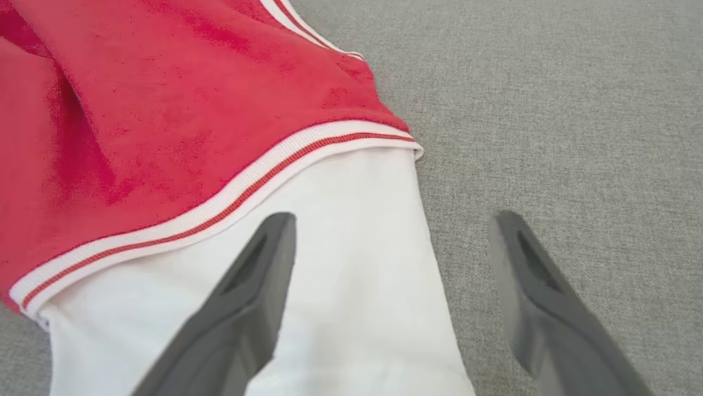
Find the white sleeve and give the pixel. Answer: 329,315
